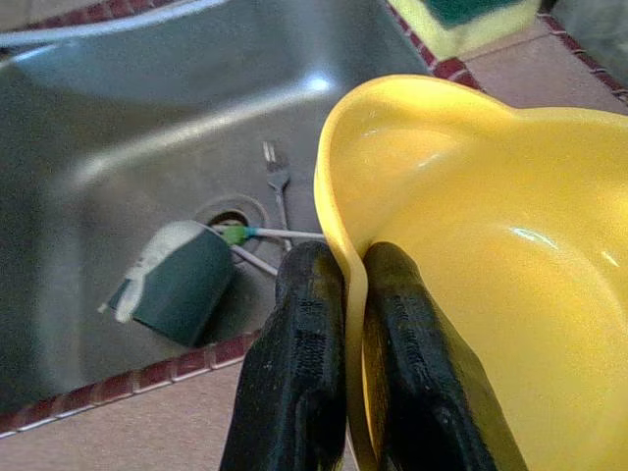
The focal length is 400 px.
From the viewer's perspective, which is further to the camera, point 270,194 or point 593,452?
point 270,194

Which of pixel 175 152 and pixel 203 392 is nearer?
pixel 203 392

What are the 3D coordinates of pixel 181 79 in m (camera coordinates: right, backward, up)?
(-0.136, -0.398, 0.153)

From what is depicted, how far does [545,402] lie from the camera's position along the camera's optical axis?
0.12 meters

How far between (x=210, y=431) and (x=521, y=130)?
0.581ft

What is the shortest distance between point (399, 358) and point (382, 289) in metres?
0.02

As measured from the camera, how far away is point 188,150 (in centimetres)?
46.1

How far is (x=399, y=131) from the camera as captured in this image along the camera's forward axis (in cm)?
12.0

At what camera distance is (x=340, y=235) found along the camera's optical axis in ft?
0.26

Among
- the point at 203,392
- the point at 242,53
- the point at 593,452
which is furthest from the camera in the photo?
the point at 242,53

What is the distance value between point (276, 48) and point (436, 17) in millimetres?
193

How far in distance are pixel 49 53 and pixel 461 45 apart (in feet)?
1.13

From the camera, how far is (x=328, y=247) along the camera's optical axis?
0.09 m

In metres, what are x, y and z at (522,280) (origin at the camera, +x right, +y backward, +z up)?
(0.069, -0.133, -0.016)

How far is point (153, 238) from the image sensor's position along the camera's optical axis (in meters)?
0.39

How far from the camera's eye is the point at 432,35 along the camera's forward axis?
25.6 centimetres

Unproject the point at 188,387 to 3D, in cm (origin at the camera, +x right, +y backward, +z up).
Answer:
(-6.3, -19.4, -7.6)

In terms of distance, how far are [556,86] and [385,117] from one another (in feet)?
0.59

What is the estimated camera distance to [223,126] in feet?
1.49

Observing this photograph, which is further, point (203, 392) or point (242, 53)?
point (242, 53)

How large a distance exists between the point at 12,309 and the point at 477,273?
0.38m

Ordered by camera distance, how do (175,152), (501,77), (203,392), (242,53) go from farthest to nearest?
(175,152)
(242,53)
(501,77)
(203,392)

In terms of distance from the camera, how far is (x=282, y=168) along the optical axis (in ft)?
1.43
